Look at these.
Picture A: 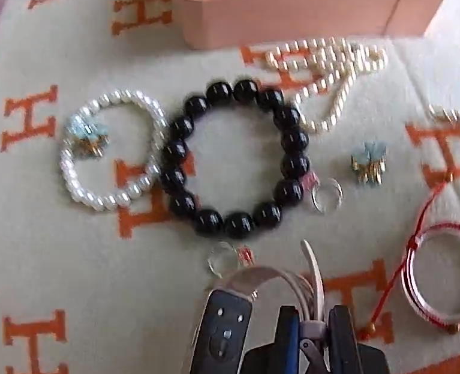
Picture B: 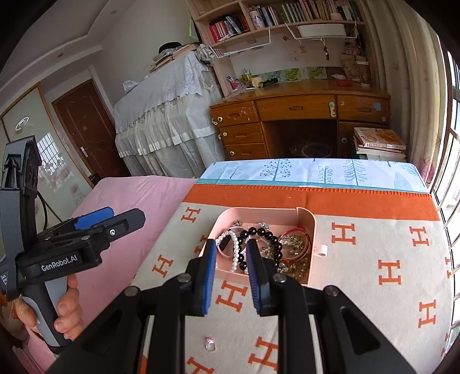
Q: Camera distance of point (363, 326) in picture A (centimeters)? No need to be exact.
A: Estimated at 17 centimeters.
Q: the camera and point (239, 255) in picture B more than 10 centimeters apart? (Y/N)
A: Y
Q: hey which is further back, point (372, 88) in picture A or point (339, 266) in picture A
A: Point (372, 88) in picture A is the farther one.
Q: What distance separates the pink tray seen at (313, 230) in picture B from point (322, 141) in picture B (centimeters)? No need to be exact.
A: About 127 centimeters apart.
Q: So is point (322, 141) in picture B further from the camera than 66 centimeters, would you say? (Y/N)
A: Y
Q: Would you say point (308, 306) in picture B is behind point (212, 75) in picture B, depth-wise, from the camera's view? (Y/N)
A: N
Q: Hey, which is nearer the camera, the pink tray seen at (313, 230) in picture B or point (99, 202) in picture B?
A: That would be the pink tray seen at (313, 230) in picture B.
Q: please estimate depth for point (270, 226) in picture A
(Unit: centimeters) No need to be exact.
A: Around 19 centimeters.
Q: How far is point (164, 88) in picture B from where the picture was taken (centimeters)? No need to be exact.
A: Close to 121 centimeters.
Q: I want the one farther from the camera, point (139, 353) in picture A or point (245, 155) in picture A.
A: I think point (245, 155) in picture A.
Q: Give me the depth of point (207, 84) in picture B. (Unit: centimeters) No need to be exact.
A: 116 centimeters or so.
